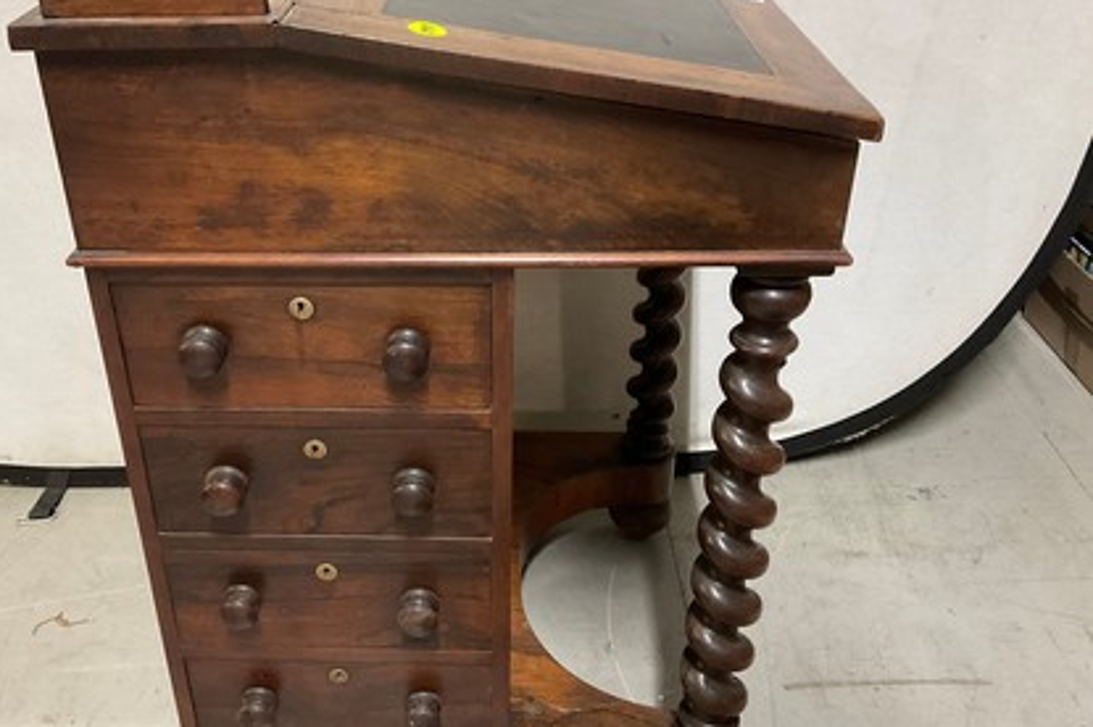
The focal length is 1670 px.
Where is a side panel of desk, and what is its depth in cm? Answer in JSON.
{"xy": [420, 169], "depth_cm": 111.3}
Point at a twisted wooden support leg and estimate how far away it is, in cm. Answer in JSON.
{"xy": [736, 522], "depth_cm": 125.7}
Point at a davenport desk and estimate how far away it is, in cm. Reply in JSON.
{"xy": [383, 322], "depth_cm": 116.8}
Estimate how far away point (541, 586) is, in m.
1.743
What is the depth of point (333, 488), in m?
1.242
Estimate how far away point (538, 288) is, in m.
1.813
